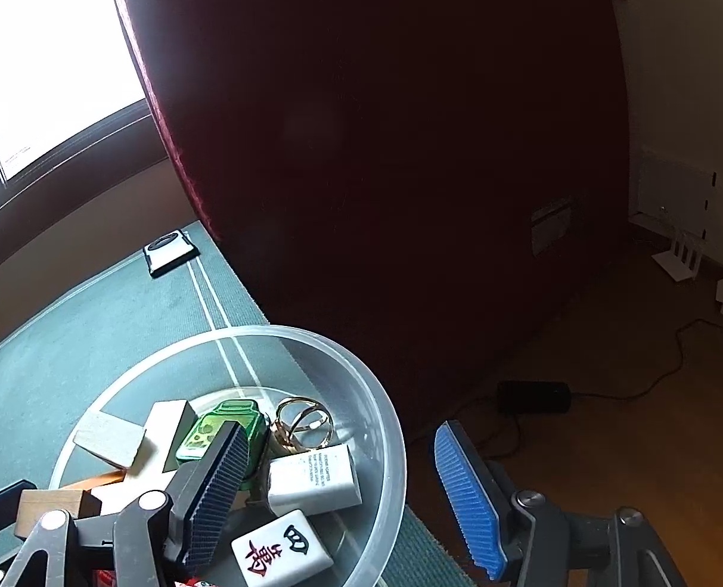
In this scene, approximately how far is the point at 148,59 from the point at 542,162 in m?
0.973

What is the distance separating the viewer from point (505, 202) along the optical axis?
0.876 m

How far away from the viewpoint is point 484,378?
1.052 metres

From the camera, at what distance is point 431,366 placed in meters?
0.925

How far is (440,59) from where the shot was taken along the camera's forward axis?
64.6 centimetres

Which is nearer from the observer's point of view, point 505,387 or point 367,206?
point 367,206

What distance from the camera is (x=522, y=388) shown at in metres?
0.954

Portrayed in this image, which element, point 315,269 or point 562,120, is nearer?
point 315,269

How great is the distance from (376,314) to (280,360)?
51.9cm

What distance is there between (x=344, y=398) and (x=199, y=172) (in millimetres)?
462

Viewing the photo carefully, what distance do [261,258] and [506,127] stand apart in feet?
2.190

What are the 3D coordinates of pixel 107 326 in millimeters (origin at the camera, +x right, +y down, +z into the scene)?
(-310, 34, 372)

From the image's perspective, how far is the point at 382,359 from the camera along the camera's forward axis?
82.4cm

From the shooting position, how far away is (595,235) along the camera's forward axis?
4.009 feet

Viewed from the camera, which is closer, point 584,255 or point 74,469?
point 74,469

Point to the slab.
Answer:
(47, 503)

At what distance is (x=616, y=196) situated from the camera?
4.144 feet

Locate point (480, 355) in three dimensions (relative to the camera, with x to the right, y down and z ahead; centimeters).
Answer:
(34.7, 17.5, 102.4)
